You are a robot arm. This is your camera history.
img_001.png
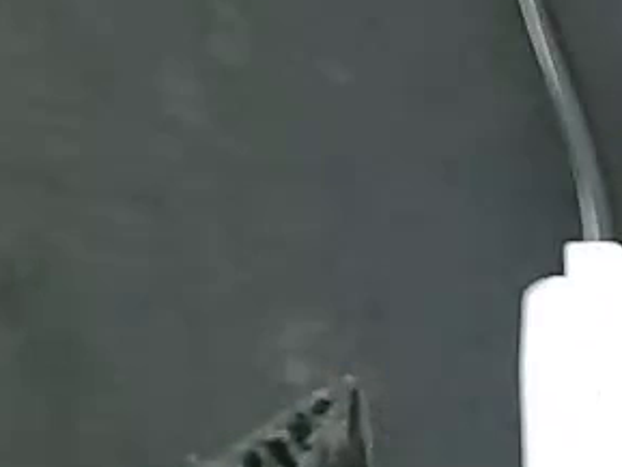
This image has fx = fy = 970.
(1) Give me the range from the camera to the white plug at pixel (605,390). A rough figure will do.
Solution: about 187 mm
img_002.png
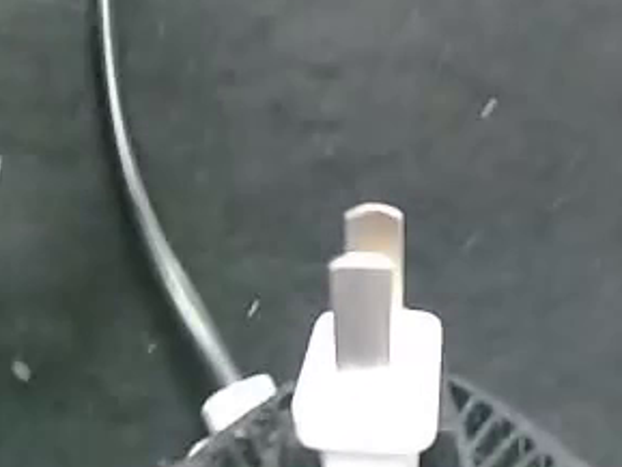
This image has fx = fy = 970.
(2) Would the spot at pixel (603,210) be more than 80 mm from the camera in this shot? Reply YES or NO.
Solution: YES
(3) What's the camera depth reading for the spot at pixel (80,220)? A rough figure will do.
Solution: about 181 mm
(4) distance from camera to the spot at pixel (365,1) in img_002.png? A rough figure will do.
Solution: about 210 mm
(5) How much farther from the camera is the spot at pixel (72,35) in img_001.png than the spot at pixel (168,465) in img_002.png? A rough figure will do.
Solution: 45 mm
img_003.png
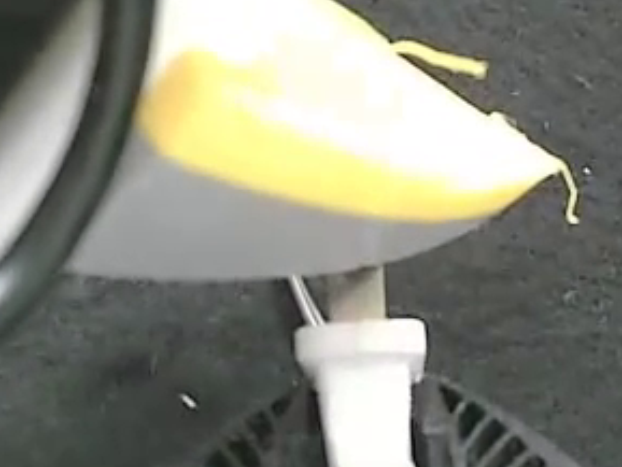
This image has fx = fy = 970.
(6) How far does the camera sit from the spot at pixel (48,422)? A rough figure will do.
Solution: about 190 mm
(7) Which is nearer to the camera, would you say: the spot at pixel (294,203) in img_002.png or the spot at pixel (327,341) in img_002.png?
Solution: the spot at pixel (327,341) in img_002.png
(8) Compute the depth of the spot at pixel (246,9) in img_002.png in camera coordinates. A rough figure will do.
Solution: about 204 mm
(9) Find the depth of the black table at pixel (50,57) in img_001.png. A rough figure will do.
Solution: about 211 mm
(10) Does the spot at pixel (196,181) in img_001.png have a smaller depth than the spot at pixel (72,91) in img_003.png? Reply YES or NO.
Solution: NO
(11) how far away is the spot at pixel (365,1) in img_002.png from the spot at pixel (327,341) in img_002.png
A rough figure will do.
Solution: about 115 mm
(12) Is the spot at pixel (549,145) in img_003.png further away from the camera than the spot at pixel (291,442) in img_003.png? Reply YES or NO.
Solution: YES
